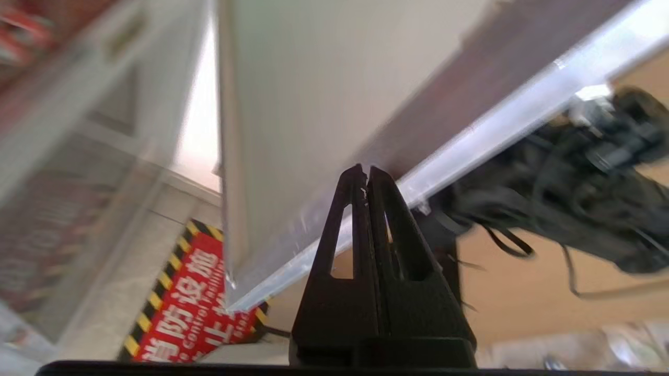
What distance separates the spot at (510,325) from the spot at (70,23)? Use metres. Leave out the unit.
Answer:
1.7
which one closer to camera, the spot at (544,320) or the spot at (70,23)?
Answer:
spot at (70,23)
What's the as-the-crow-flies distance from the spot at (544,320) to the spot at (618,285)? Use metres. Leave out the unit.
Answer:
0.4
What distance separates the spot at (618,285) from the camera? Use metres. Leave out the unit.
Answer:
1.1
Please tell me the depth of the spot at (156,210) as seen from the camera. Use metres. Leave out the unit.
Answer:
1.4
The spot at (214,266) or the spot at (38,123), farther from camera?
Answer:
spot at (214,266)
